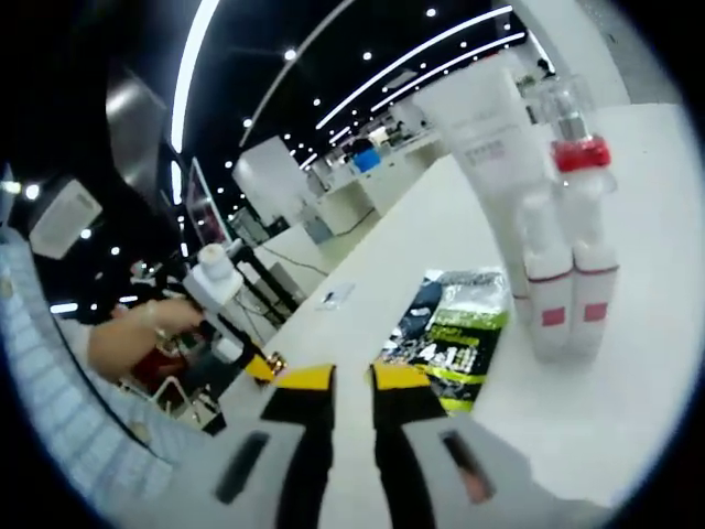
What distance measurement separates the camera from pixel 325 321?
35.9cm

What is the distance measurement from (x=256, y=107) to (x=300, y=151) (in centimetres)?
192.7

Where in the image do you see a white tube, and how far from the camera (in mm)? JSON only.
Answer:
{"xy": [491, 132], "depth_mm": 90}

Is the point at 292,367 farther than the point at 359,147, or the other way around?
the point at 359,147

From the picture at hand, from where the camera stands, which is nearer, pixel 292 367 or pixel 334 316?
pixel 292 367

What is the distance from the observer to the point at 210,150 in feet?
10.26

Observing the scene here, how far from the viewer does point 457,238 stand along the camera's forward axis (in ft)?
1.07

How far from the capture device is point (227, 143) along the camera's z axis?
3296 mm

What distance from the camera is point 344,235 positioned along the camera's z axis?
3.65 meters

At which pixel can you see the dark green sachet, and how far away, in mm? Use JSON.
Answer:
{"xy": [452, 320], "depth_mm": 204}

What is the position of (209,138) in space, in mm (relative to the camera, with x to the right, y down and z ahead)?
(-2347, -2015, 2821)

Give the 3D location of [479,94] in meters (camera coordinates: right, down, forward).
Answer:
(0.065, -0.086, 0.082)

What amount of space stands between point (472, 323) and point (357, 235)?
3100 mm

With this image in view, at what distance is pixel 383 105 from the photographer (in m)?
4.67

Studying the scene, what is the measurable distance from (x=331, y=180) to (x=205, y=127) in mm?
2234

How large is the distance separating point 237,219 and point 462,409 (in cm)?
518.6

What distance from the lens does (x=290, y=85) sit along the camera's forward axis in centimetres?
286.8

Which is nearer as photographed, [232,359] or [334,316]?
[232,359]

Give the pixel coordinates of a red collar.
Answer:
(582, 154)

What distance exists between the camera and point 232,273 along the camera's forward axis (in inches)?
10.77
